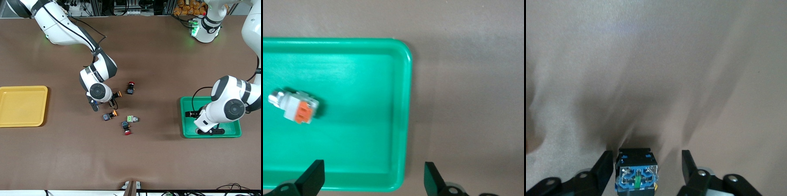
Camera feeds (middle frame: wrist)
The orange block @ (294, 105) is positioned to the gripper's left.
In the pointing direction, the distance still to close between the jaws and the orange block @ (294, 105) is 7.8 cm.
